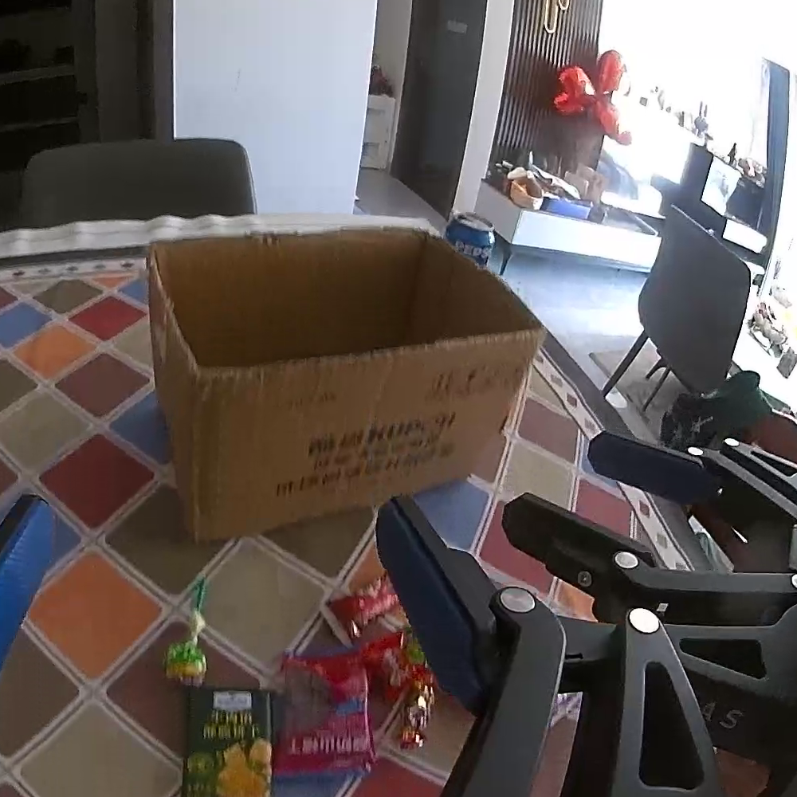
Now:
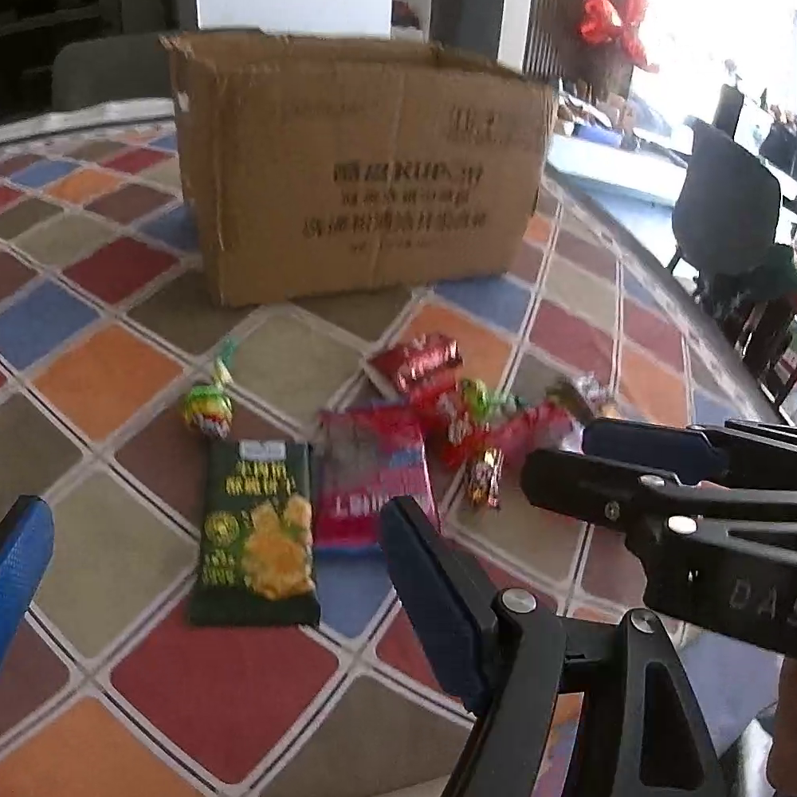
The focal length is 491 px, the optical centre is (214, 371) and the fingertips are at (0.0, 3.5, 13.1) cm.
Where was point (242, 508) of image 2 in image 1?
[216, 749]
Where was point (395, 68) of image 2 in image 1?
[383, 355]
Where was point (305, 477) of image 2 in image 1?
[267, 721]
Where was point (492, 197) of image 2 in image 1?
[462, 430]
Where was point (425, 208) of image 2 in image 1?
[395, 455]
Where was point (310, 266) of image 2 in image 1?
[280, 510]
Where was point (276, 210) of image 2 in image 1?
[250, 480]
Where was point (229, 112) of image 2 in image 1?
[212, 412]
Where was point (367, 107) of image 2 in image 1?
[347, 393]
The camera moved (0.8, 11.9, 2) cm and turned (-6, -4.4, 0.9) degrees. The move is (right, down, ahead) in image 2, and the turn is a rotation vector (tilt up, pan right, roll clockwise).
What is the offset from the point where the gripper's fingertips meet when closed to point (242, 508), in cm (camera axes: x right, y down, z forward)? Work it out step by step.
Same point in image 1: (216, 749)
Lens distortion: too large to triangulate
Estimated depth ≈ 20.2 cm
Right of the camera ≈ 1.2 cm
Down from the camera ≈ 5.8 cm
Offset = (right, down, depth) - fingertips = (1.2, 5.8, 20.2) - (0.0, 3.5, 13.1) = (1.2, 2.3, 7.1) cm
If I closed now, would that point be between the fingertips? no
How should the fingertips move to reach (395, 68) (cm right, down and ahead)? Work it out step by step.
Same point in image 1: (383, 355)
Lens distortion: too large to triangulate
Estimated depth ≈ 20.0 cm
Right of the camera ≈ 9.1 cm
Down from the camera ≈ -15.2 cm
Offset = (right, down, depth) - fingertips = (9.1, -15.2, 20.0) - (0.0, 3.5, 13.1) = (9.1, -18.7, 6.9) cm
If I closed now, would that point be between the fingertips? no
